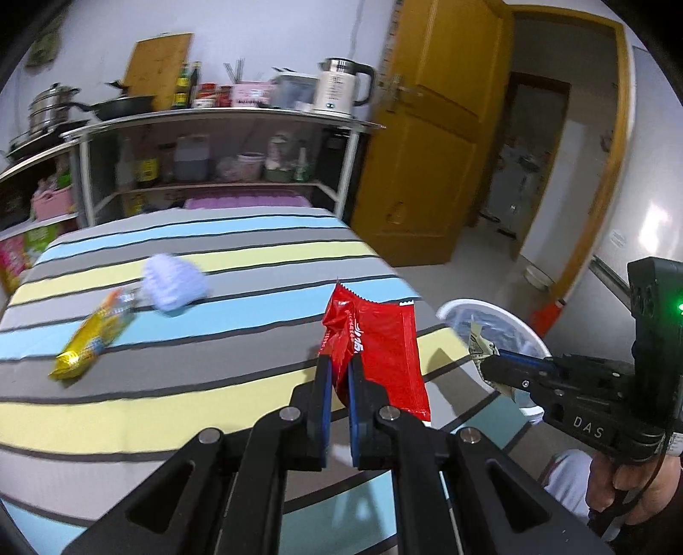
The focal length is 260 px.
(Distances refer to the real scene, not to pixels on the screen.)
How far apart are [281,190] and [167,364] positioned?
115.9cm

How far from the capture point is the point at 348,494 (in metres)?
0.130

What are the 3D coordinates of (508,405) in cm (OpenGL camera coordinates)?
(16.9, -11.2, -20.3)

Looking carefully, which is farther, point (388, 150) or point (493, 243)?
point (493, 243)

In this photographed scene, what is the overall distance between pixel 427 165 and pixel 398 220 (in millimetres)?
322

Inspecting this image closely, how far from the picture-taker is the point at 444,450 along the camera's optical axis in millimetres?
63

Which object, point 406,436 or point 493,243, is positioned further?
point 493,243

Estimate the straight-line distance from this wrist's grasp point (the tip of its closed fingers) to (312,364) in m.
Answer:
0.089

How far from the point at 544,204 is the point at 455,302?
2.288 metres

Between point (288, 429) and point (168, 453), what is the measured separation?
12.5 cm

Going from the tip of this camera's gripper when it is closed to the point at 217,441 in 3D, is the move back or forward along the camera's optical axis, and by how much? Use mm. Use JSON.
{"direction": "back", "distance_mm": 68}

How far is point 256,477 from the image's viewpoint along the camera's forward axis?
0.051 m

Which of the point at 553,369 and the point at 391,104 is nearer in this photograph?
the point at 553,369

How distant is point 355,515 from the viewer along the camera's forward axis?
4.63 inches

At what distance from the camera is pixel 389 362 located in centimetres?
13.3

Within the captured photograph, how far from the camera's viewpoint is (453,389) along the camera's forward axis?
0.213 metres

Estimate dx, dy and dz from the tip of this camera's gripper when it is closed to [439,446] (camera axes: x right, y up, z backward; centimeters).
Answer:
(3.1, -1.1, 6.6)

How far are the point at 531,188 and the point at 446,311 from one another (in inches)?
143.81

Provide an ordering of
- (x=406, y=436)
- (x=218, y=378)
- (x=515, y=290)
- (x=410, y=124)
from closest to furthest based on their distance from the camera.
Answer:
(x=406, y=436) → (x=218, y=378) → (x=410, y=124) → (x=515, y=290)

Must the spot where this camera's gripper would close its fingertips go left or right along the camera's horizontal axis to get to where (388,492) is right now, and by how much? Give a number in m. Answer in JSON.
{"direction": "right", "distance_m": 0.033}

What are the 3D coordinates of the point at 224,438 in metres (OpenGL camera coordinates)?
(-0.035, -0.045, -0.067)

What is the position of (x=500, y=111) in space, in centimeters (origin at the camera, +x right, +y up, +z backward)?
(95.4, 106.3, -103.5)

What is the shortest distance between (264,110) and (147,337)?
2.548ft

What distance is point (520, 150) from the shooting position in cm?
235.9

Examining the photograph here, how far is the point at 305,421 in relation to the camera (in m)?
0.077

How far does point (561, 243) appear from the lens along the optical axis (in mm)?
1675

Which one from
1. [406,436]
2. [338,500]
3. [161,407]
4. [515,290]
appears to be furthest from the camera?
[515,290]
